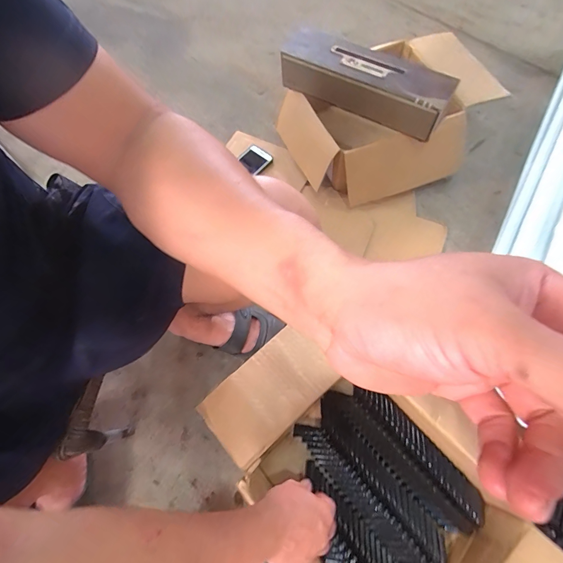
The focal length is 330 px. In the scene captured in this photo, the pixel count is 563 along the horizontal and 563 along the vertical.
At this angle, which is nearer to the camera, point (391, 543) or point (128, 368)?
point (391, 543)

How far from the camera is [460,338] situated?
11.5 cm

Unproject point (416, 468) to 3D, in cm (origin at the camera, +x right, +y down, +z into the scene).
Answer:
(23.7, 32.8, 57.8)

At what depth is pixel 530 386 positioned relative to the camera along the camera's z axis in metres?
0.110

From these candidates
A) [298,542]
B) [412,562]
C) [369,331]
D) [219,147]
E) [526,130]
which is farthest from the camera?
[526,130]

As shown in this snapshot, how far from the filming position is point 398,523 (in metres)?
0.550

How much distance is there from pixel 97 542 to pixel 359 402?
18.36 inches

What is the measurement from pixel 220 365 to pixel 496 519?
0.534 metres

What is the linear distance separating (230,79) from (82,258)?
38.56 inches

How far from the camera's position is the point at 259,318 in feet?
2.253

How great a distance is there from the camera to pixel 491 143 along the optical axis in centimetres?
92.7

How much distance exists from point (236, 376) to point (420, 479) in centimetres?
36.8

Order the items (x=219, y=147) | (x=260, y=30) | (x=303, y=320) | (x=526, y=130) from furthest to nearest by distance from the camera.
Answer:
(x=260, y=30)
(x=526, y=130)
(x=219, y=147)
(x=303, y=320)

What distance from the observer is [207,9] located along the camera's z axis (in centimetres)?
136.8

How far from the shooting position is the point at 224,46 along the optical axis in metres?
1.229

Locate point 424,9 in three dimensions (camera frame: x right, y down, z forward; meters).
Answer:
(0.508, -0.963, 1.164)

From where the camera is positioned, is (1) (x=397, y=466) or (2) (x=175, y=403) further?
(2) (x=175, y=403)

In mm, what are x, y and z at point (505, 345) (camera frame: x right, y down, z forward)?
(74, 21, 109)

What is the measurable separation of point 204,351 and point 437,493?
19.81 inches

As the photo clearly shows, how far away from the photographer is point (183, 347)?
0.715m

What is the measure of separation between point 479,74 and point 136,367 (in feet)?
3.483

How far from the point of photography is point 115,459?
0.635 meters

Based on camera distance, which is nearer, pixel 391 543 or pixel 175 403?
pixel 391 543
